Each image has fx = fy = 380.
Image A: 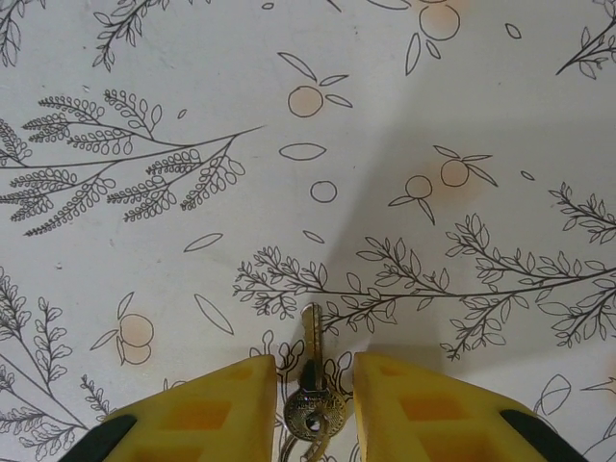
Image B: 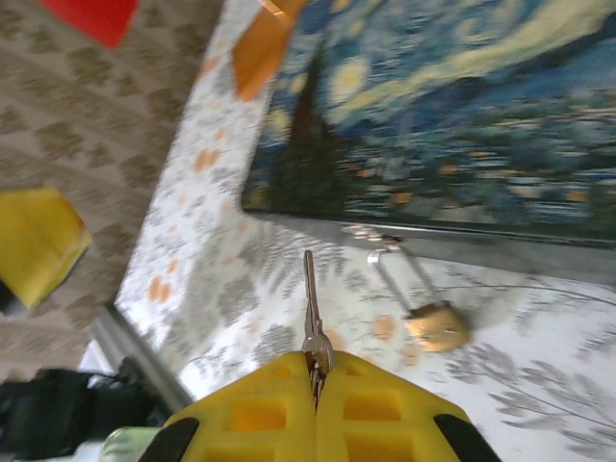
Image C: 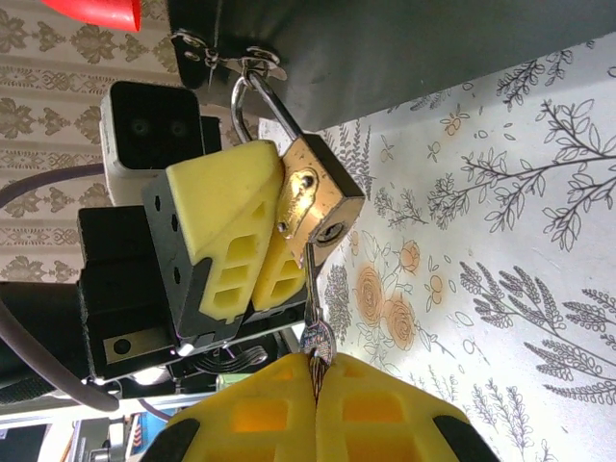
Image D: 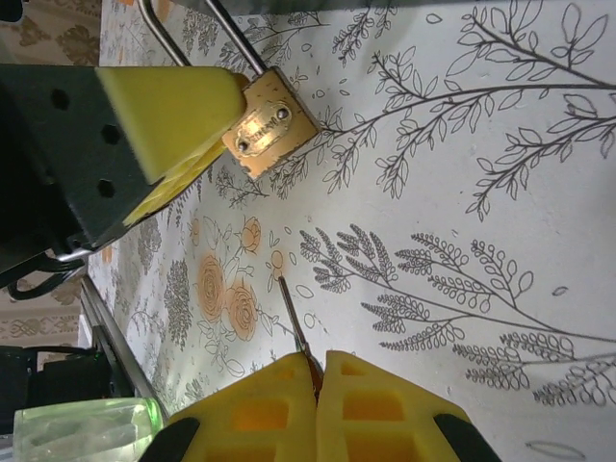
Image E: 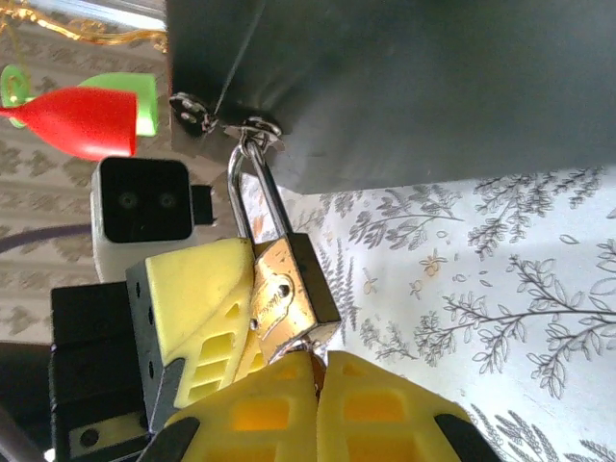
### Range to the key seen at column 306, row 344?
Roughly 9.4cm

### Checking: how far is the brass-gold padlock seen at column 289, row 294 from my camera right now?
Roughly 9.4cm

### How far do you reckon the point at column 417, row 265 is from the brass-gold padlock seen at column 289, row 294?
Roughly 11.6cm

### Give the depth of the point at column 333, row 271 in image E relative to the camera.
Roughly 29.0cm

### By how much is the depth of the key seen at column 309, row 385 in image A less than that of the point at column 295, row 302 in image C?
6.6cm

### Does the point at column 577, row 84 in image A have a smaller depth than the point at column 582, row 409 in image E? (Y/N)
Y

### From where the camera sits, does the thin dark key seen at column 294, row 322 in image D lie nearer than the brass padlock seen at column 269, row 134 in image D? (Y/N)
N

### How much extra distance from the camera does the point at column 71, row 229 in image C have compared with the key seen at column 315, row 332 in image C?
Roughly 62.6cm

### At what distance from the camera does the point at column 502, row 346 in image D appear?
Roughly 8.7cm

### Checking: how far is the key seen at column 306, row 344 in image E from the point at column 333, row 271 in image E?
Roughly 19.7cm

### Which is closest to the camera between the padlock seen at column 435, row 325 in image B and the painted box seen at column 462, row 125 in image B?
The painted box

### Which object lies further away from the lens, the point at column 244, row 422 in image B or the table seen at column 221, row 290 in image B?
The table seen at column 221, row 290 in image B

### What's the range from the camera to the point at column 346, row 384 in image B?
Roughly 7.4cm

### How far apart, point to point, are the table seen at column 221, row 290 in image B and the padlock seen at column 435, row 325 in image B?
Roughly 27.3cm

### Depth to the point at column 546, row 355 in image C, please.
Roughly 12.0cm

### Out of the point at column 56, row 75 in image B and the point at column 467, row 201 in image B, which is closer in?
The point at column 467, row 201 in image B

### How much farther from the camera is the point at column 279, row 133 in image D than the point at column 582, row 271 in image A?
3.5cm

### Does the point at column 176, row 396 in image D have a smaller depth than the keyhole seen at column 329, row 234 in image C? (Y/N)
N

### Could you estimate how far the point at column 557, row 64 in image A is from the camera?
Roughly 8.7cm

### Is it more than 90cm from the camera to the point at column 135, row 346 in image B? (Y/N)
N

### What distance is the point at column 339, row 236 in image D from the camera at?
Roughly 13.2cm

